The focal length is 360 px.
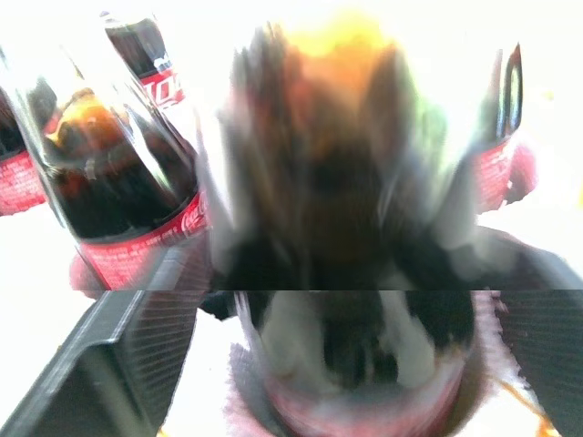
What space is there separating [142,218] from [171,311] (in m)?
0.040

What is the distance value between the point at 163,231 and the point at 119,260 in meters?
0.019

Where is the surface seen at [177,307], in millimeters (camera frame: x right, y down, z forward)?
(-23, 19, 74)

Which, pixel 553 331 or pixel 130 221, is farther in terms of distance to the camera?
pixel 130 221

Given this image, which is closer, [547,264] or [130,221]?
[547,264]

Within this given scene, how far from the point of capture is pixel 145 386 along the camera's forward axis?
0.209 feet

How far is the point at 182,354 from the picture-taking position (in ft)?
0.251

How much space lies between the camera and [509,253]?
0.261ft

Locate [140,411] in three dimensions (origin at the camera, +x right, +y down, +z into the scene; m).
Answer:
(-0.026, 0.035, 0.064)

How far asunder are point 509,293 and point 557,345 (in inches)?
0.54

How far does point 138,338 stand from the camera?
0.199 ft

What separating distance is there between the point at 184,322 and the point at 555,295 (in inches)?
2.96

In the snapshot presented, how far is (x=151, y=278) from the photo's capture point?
0.069 meters

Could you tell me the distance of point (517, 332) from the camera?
0.078 meters

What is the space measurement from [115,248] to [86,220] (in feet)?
0.038

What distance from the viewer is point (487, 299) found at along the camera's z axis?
8.3 centimetres

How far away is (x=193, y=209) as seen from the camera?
96 millimetres

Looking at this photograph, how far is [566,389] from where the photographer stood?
67mm

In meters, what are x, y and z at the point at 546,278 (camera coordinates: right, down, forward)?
(0.052, 0.012, 0.071)

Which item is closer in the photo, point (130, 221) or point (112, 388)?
point (112, 388)
